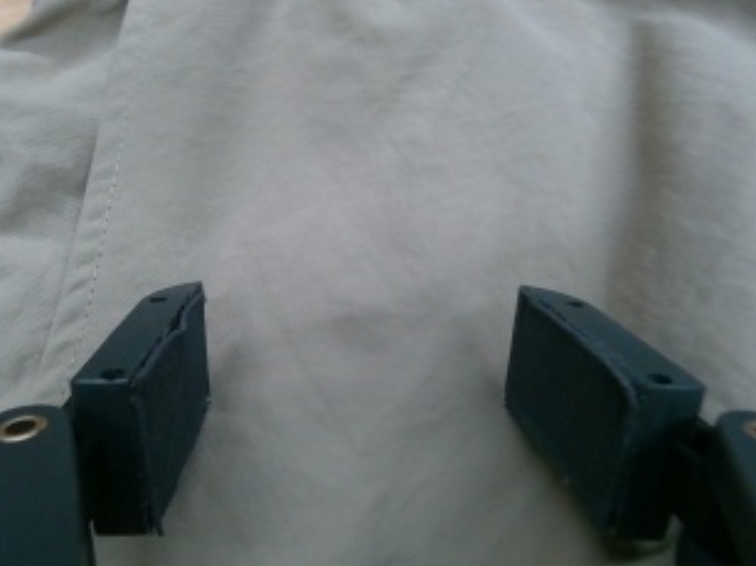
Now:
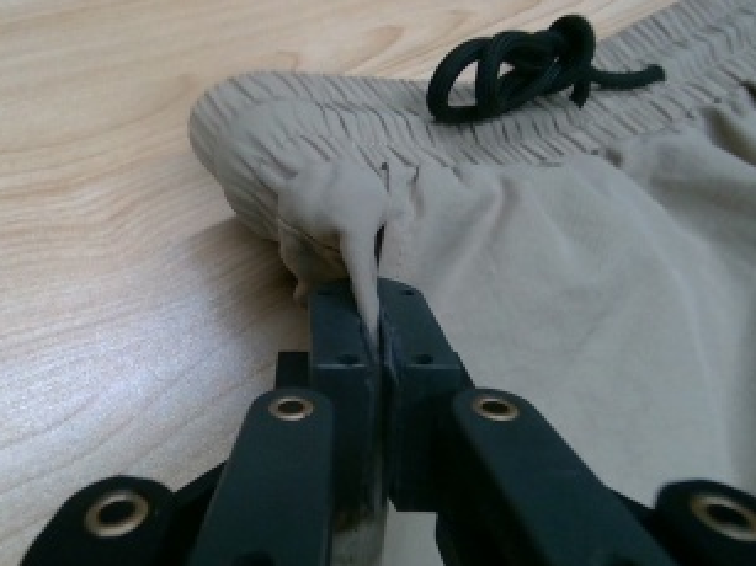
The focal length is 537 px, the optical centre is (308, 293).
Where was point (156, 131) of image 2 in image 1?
out of view
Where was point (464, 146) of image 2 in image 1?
out of view
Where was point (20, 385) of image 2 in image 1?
out of view
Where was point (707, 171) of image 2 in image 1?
out of view
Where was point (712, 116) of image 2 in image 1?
out of view
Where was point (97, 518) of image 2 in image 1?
on the gripper
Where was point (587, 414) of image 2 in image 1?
[435, 203]
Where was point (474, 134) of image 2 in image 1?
out of view
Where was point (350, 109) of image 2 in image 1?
out of view
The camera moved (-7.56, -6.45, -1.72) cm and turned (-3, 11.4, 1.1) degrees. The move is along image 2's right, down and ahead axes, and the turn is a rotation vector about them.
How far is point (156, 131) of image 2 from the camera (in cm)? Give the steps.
In image 1: out of view, so can't triangulate
Depth ≈ 17.4 cm
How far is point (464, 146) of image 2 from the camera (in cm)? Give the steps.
In image 1: out of view, so can't triangulate
Depth ≈ 19.2 cm
